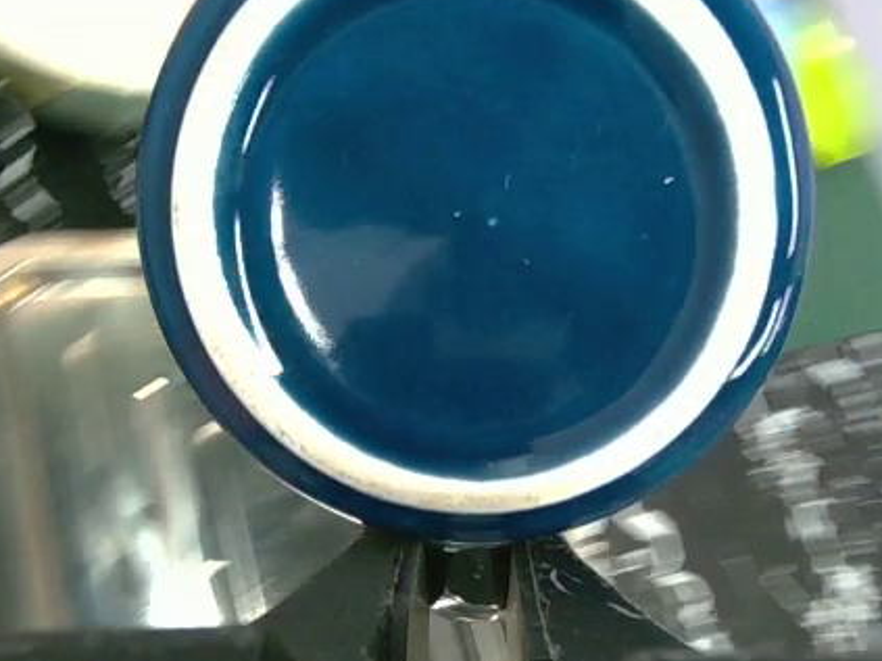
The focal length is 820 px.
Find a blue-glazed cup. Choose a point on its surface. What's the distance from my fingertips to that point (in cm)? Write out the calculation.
Where the fingertips would meet: pixel (476, 505), depth ~ 14.9 cm
Blue-glazed cup: pixel (476, 167), depth ~ 9.5 cm
Ahead = object depth - fingertip depth = 9.5 - 14.9 = -5.4 cm
Right of the fingertips ~ 0.1 cm
Down from the fingertips ~ -4.6 cm
Straight-line distance = sqrt(ahead**2 + right**2 + down**2) = sqrt((-5.4)**2 + 0.1**2 + (-4.6)**2) = 7.1 cm
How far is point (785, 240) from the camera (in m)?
0.094
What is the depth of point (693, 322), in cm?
9.6
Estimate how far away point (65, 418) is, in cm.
32.7
